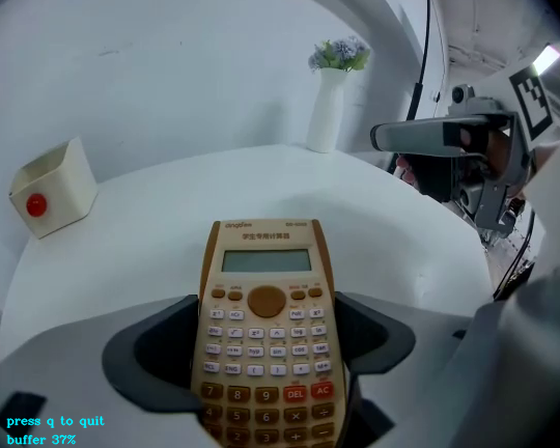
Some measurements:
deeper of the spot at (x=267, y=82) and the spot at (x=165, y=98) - The spot at (x=267, y=82)
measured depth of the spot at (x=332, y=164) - 39.0 cm
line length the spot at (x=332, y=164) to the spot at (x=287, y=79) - 36.5 cm
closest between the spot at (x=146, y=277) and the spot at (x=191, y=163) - The spot at (x=146, y=277)
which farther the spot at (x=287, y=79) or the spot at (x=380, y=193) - The spot at (x=287, y=79)
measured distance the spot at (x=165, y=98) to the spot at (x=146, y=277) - 42.3 cm
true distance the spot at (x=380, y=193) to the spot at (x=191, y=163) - 42.2 cm
